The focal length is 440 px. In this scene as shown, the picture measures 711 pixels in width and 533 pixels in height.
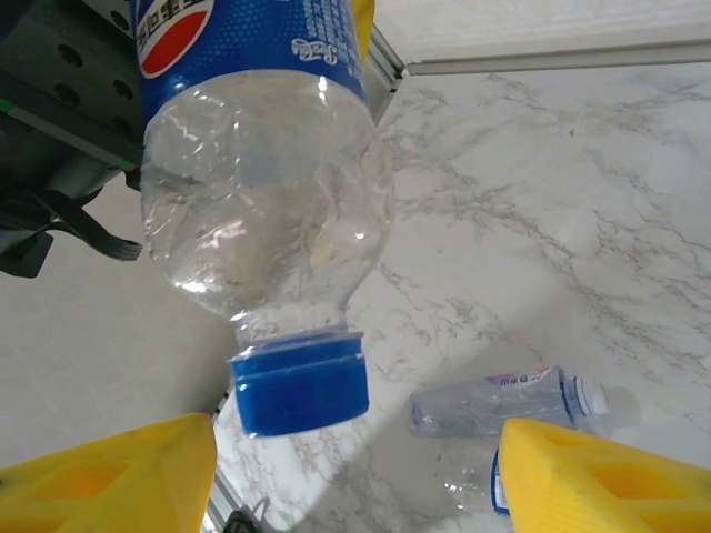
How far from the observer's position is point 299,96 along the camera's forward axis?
9.3cm

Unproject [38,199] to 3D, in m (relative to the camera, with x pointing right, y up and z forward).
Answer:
(-0.108, 0.024, 0.147)

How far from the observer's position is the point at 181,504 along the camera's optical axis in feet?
0.25

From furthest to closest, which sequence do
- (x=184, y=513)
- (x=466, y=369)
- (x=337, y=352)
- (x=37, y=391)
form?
(x=37, y=391)
(x=466, y=369)
(x=337, y=352)
(x=184, y=513)

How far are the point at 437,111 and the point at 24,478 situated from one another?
68.4 cm

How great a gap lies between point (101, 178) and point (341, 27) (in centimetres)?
9.8

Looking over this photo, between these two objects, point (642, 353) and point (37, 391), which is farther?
point (37, 391)

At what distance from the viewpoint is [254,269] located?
0.09m

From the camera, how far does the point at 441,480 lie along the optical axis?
1.460 feet

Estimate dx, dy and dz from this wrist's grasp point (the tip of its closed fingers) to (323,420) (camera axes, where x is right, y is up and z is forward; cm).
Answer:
(-0.8, 0.2, 0.5)

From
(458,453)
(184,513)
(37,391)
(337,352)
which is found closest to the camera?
(184,513)

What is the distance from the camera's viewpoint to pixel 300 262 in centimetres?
9.5

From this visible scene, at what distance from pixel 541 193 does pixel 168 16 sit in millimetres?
480

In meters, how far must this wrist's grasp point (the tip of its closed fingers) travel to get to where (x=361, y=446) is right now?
0.46

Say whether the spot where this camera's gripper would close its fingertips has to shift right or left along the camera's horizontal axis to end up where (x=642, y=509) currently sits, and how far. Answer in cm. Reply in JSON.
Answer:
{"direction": "right", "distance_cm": 3.8}

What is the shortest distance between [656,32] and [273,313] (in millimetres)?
591

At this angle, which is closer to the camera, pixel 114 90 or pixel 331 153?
pixel 331 153

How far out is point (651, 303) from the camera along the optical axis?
39.2 centimetres

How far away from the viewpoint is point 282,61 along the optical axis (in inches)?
3.65

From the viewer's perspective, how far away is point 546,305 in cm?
45.0

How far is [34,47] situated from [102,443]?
0.10m

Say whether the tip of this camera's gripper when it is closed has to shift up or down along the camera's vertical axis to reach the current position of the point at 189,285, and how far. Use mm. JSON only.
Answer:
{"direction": "up", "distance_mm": 33}

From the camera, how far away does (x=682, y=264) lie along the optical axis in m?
0.39

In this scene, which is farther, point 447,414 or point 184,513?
point 447,414

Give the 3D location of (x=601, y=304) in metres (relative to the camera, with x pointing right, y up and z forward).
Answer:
(0.237, -0.033, 0.417)

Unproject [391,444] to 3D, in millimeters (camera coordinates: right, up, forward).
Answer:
(41, -199, 496)

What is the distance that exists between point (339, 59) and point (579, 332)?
0.40m
